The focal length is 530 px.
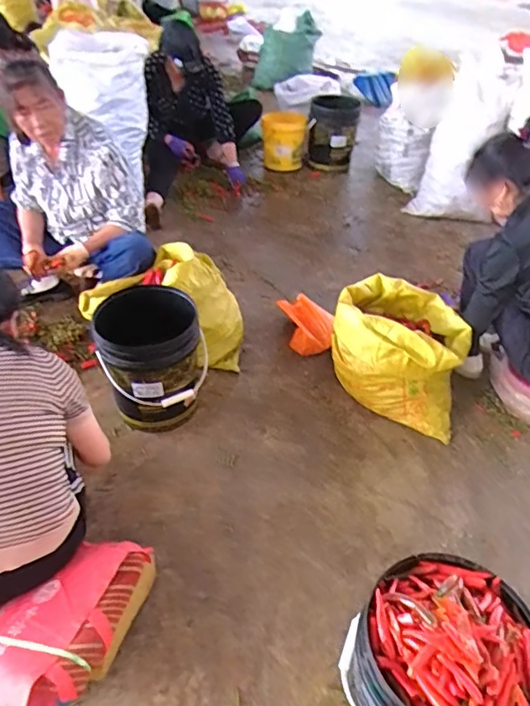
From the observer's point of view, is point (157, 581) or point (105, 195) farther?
point (105, 195)

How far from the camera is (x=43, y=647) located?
1007 millimetres

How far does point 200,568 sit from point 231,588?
95mm

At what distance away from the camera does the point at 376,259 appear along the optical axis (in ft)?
7.69

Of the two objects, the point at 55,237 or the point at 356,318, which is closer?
the point at 356,318

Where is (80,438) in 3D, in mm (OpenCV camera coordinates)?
(-429, 200, 1243)

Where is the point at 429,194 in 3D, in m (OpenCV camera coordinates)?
(0.809, -0.780, 2.618)

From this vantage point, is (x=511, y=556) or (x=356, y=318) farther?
(x=356, y=318)

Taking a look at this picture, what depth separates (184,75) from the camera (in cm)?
242.7

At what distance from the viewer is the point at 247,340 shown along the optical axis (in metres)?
1.99

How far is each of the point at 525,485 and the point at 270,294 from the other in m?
1.14

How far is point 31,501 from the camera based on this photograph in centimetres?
110.7

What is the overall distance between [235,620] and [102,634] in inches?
13.26

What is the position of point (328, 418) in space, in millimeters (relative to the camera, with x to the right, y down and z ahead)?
(202, 210, 1700)

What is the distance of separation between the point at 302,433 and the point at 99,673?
0.85m

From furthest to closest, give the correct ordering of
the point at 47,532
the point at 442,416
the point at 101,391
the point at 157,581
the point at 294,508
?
the point at 101,391 > the point at 442,416 > the point at 294,508 > the point at 157,581 > the point at 47,532

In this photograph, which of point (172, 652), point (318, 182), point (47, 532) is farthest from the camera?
point (318, 182)

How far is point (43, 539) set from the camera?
106.3 centimetres

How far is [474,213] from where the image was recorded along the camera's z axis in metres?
2.50

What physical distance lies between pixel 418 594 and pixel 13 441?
33.69 inches

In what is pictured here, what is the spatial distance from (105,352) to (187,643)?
2.461 feet

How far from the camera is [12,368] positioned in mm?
1095

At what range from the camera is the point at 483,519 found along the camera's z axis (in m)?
1.44
